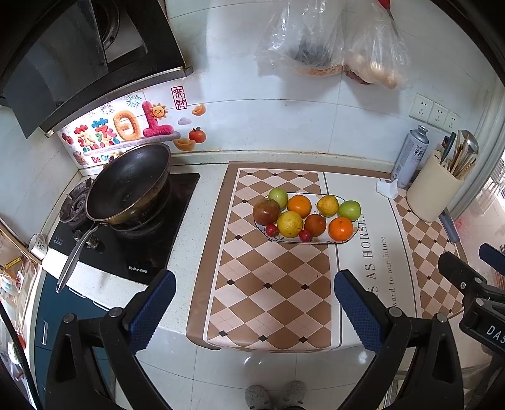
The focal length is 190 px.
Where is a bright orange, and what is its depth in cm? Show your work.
Location: (299, 204)
Edge pixels: (289, 199), (310, 211)
Size in pixels = √((310 - 289)² + (211 - 199)²) = 24 px
True size ≈ 6.2 cm
Distance from the camera = focal length × true size / size in pixels = 190 × 6.2 / 24 = 49.1 cm
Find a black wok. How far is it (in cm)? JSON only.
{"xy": [127, 185], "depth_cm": 53.9}
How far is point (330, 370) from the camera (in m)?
0.780
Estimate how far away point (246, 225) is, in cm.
50.8
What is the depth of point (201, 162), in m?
0.681
